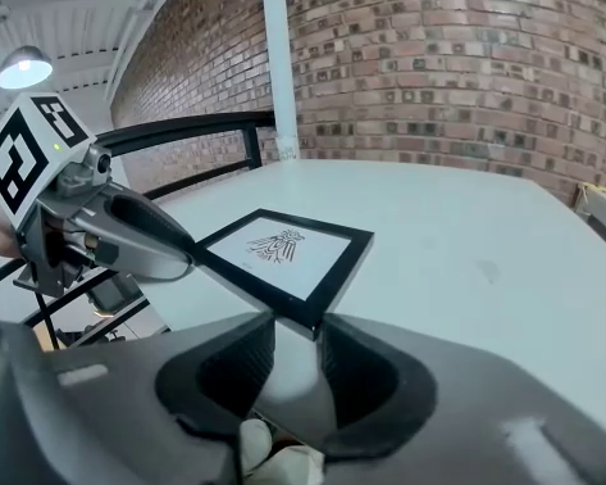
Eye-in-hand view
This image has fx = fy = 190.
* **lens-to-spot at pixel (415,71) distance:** 48.3 cm
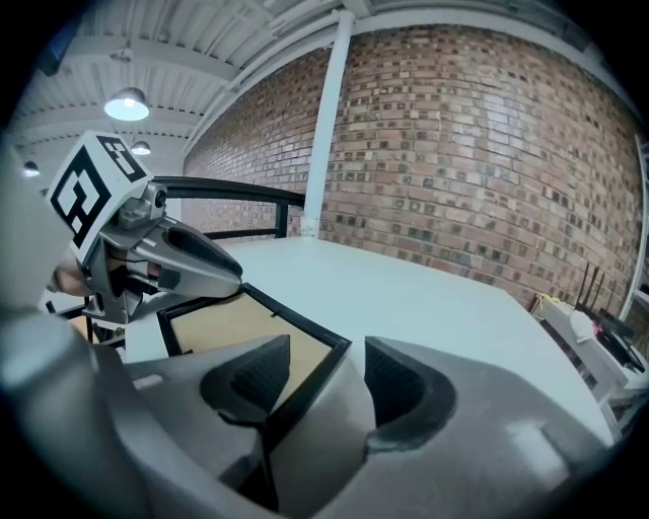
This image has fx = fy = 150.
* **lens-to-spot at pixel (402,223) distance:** 68.4 cm
